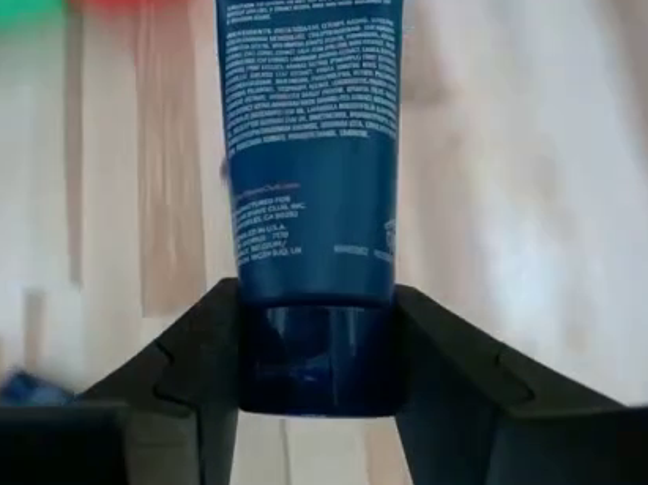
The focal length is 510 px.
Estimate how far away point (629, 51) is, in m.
0.30
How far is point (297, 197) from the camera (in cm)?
9.6
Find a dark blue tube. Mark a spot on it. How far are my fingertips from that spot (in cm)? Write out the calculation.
Where the fingertips would meet: pixel (313, 299), depth ≈ 10.9 cm
Dark blue tube: pixel (311, 32), depth ≈ 10.8 cm
Ahead = object depth - fingertip depth = 10.8 - 10.9 = -0.1 cm
Right of the fingertips ≈ 0.0 cm
Down from the fingertips ≈ -5.7 cm
Distance = sqrt(ahead^2 + right^2 + down^2) = sqrt((-0.1)^2 + 0.0^2 + (-5.7)^2) = 5.7 cm
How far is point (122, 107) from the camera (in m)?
0.37
